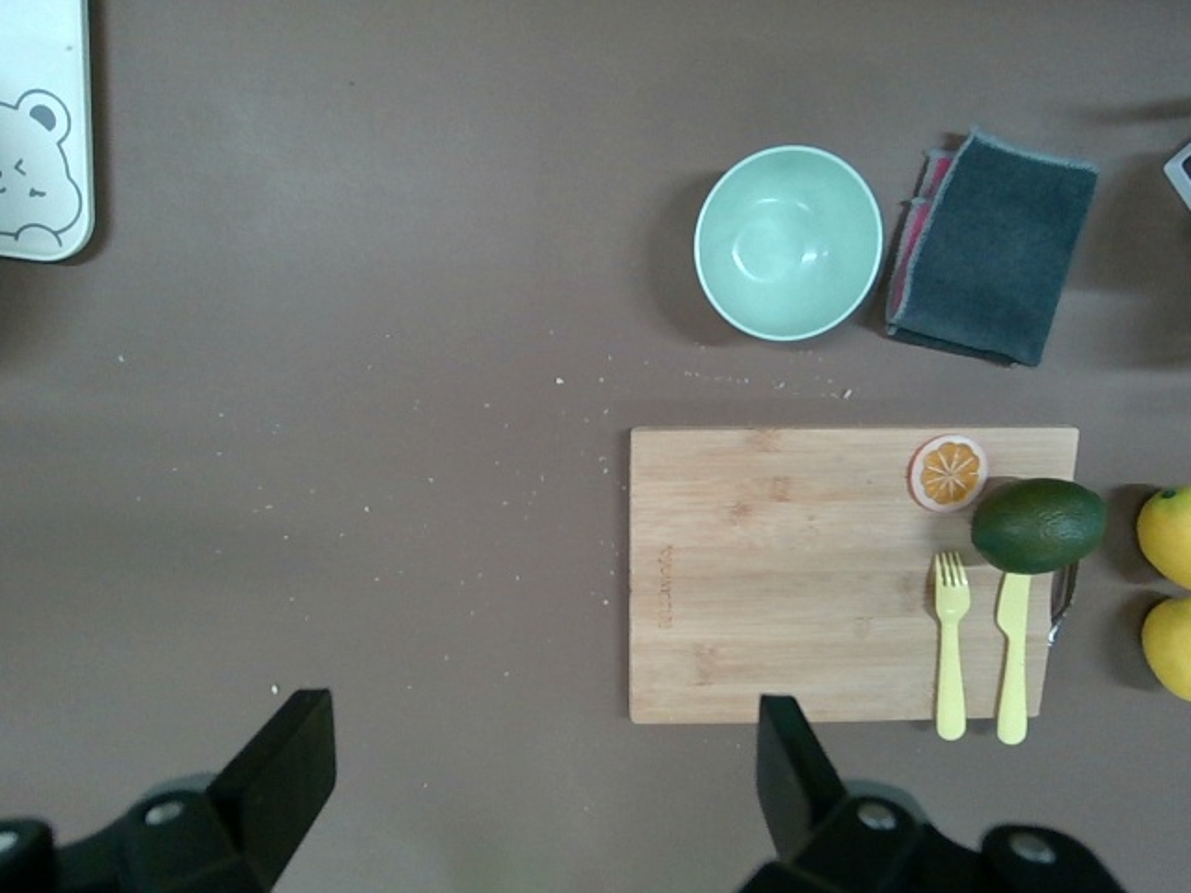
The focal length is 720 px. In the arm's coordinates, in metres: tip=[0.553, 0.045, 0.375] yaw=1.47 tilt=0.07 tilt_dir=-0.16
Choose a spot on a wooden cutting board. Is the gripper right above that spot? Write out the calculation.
Wooden cutting board: at (784, 547)
Going straight down, the gripper lands at: (582, 435)
Offset right in the image: about 0.150 m
Offset up in the image: about -0.085 m
Image right, in the arm's axes = (cos(yaw), sin(yaw)) = (cos(1.47), sin(1.47)) = (0.101, 0.995)
Image up, in the arm's axes = (-sin(yaw), cos(yaw)) = (-0.995, 0.101)
Move = offset right * image right + offset up * image up = 0.150 * (0.101, 0.995) + (-0.085) * (-0.995, 0.101) = (0.100, 0.141) m
Goal = tip + move = (0.553, 0.045) + (0.100, 0.141) = (0.653, 0.186) m
Length of the move = sqrt(0.100^2 + 0.141^2) = 0.173 m
Lined up (within 0.02 m)? 0.173 >= 0.02, so no
